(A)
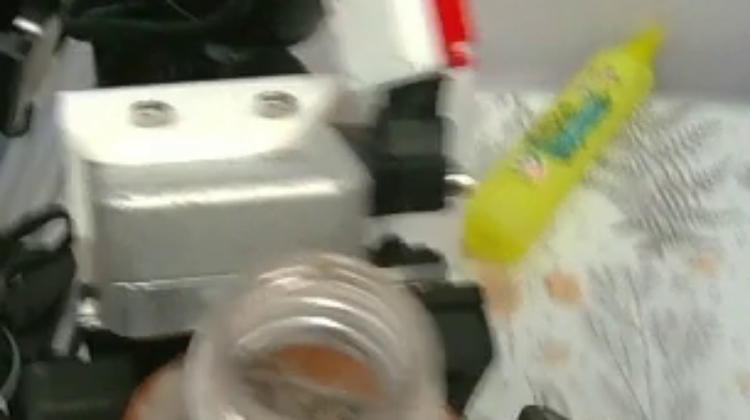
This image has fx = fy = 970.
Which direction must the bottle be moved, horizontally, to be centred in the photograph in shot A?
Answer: left
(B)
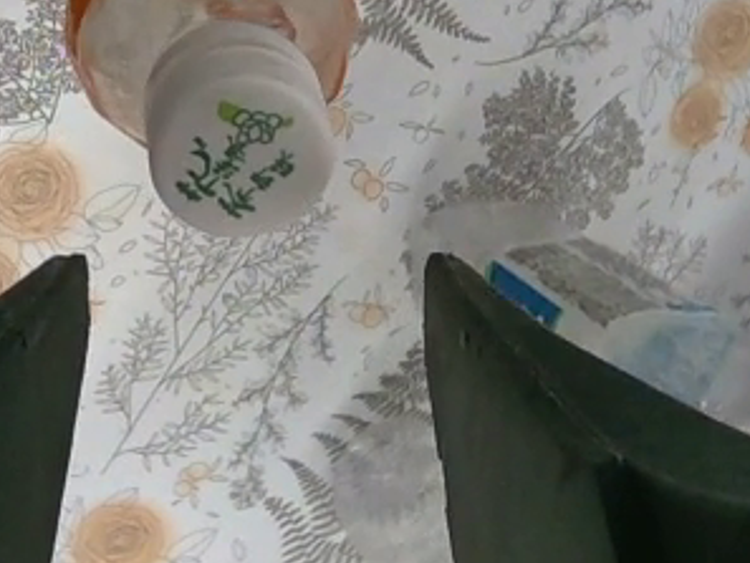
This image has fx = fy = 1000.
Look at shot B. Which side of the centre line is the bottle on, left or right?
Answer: left
